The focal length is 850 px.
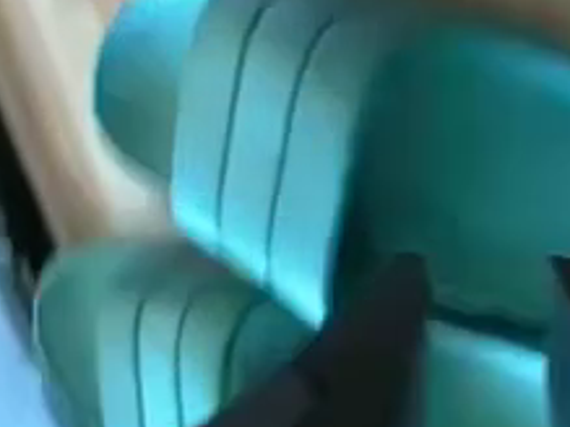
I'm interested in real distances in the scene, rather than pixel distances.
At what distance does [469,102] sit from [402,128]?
0.024 m

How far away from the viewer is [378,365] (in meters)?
0.074

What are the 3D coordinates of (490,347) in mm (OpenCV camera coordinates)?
(67, 43, 268)

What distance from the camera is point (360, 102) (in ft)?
0.720

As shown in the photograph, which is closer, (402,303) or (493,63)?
(402,303)

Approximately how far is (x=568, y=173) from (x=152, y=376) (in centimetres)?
16.1

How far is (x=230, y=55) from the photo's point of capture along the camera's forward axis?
0.253 metres

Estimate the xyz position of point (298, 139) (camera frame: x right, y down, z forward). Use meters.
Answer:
(0.004, -0.021, 0.237)

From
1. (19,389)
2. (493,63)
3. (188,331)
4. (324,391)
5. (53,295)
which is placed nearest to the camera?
(324,391)

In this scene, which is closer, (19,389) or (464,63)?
(464,63)

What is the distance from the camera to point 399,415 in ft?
0.262

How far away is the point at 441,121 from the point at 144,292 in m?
0.131

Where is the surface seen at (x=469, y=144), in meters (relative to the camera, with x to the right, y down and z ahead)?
(0.056, -0.021, 0.249)

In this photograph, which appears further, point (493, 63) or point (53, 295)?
point (53, 295)

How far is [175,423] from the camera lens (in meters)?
0.303

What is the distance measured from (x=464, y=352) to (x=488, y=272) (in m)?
0.030

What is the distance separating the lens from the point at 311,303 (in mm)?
251

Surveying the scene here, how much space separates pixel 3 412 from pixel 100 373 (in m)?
2.109

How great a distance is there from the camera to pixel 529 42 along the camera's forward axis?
0.225 meters

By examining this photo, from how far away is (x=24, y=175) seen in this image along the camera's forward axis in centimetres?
39.8

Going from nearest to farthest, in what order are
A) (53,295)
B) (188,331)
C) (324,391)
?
(324,391), (188,331), (53,295)

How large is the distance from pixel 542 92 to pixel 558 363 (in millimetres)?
144

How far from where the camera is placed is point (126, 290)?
0.326 m
